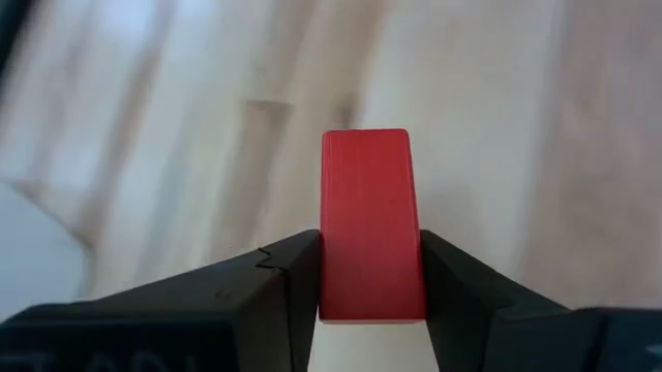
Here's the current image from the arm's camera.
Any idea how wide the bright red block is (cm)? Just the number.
2.8

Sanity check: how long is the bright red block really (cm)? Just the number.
5.8

